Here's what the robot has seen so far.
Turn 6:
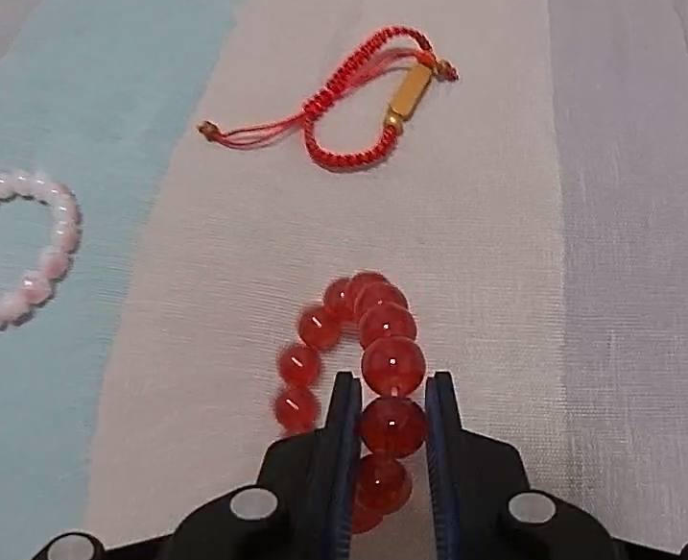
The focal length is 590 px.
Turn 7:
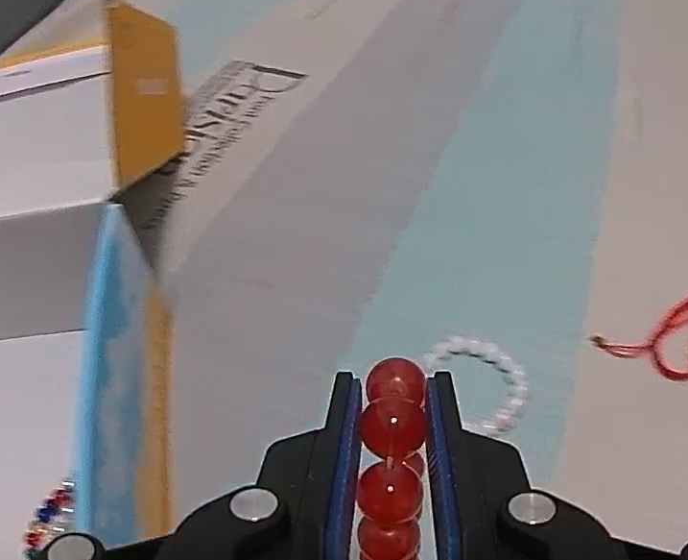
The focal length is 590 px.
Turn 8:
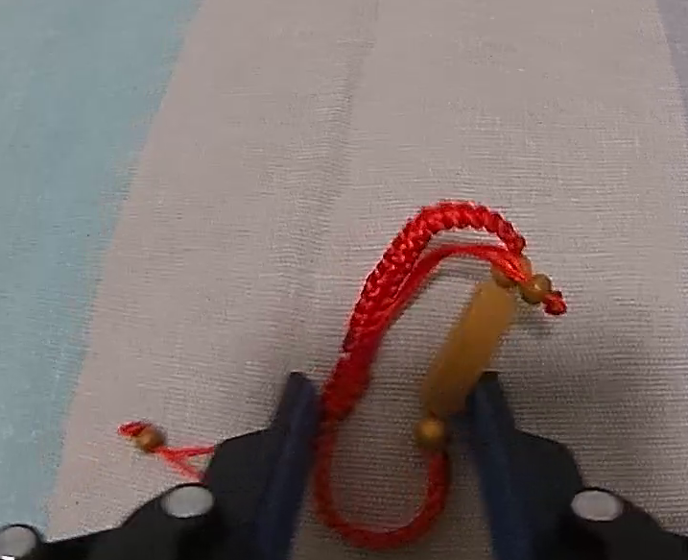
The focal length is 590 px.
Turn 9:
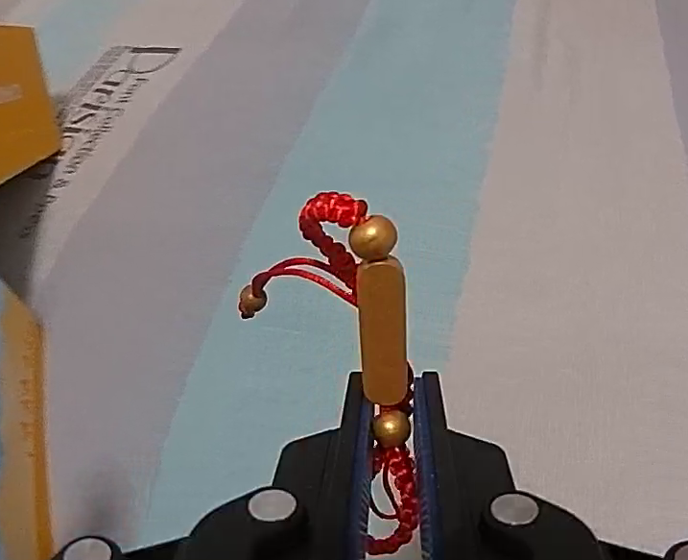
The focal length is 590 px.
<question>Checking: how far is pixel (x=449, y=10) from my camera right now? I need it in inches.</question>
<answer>It's roughly 20.6 inches from the lens.</answer>
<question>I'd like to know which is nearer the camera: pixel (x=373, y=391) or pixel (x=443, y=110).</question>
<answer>It looks like pixel (x=373, y=391) is nearer.</answer>
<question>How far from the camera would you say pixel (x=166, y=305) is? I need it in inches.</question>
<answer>14.8 inches, roughly.</answer>
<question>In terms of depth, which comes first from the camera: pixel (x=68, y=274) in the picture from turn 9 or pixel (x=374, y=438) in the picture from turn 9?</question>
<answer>pixel (x=374, y=438) in the picture from turn 9</answer>
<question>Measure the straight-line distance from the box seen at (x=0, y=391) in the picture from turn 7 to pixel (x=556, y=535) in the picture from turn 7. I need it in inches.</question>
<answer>My estimate is 17.0 inches.</answer>
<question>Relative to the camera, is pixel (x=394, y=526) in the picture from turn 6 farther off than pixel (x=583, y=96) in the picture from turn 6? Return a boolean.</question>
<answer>false</answer>
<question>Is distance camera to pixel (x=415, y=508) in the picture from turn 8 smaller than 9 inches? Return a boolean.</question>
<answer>true</answer>
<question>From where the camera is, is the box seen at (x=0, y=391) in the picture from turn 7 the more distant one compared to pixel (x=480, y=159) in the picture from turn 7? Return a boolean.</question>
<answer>false</answer>
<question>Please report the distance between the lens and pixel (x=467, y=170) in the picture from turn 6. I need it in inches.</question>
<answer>Pixel (x=467, y=170) in the picture from turn 6 sits about 8.3 inches away.</answer>
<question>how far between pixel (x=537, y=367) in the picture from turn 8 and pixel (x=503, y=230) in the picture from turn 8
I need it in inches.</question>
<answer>I'd say 1.2 inches.</answer>
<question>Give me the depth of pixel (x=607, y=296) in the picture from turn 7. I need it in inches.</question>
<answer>Roughly 15.7 inches from the viewpoint.</answer>
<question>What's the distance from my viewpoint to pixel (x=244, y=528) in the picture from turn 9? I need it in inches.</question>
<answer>Close to 2.9 inches.</answer>
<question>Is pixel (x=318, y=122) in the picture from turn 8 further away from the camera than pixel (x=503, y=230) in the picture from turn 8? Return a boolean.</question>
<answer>true</answer>
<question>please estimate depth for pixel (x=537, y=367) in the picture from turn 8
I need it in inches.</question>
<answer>I'd say 4.6 inches.</answer>
